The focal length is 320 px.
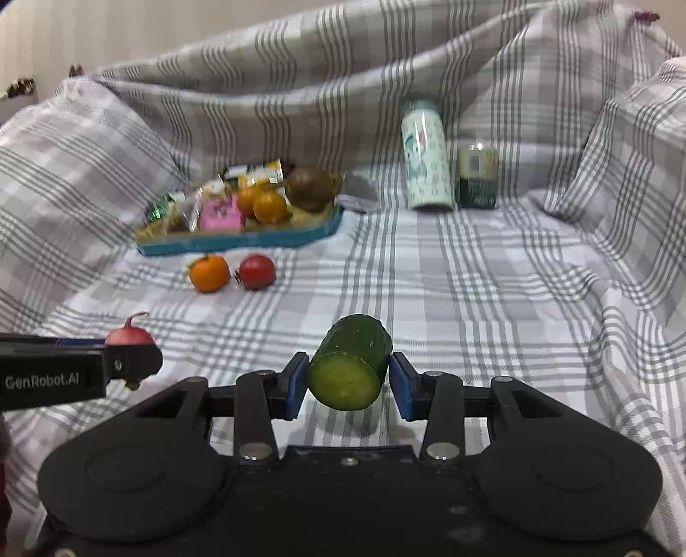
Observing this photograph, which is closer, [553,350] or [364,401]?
[364,401]

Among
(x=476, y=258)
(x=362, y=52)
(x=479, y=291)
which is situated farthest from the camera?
(x=362, y=52)

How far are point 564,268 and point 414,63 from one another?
1.122 feet

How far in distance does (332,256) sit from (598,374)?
26.9 cm

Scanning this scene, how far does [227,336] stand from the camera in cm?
25.4

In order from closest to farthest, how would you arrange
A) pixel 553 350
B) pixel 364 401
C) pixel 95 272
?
pixel 364 401 → pixel 553 350 → pixel 95 272

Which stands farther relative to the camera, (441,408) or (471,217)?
(471,217)

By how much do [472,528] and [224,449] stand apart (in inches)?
6.04

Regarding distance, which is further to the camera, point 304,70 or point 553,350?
point 304,70

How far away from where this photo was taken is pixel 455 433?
0.207 ft

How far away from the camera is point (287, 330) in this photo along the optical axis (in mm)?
256

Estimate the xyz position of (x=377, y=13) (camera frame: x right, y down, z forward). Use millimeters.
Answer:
(39, -391, 341)

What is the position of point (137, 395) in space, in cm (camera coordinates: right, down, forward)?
(-16.8, 8.8, 20.1)

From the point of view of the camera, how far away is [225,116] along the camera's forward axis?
0.455 meters

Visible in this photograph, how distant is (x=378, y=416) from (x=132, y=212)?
1.630 ft

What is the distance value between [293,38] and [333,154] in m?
0.218

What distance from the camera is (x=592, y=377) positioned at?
180 mm

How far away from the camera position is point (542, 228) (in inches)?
13.75

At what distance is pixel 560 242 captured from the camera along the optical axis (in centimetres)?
31.9

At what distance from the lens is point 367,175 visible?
1.677 ft

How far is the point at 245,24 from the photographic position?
389 millimetres

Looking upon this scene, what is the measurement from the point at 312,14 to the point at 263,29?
8.3 centimetres

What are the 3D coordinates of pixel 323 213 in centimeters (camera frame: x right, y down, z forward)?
(-3.2, -8.2, 37.2)
